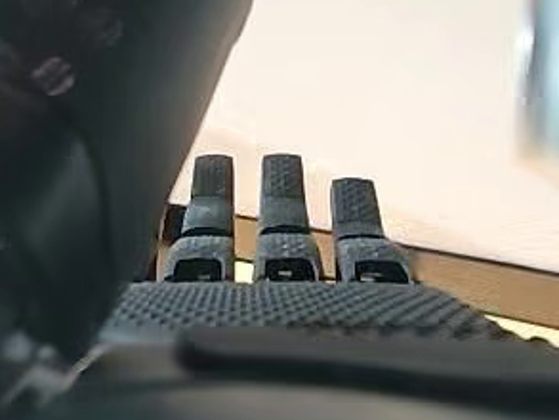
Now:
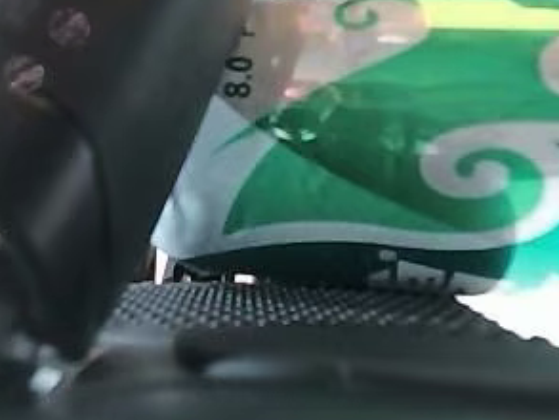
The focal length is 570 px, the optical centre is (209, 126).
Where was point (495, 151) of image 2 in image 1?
out of view
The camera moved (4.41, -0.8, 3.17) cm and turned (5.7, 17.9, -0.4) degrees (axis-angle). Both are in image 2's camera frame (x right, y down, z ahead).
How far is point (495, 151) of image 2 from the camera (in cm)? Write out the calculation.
In image 1: out of view, so can't triangulate
Depth by eye ≈ 7.9 cm
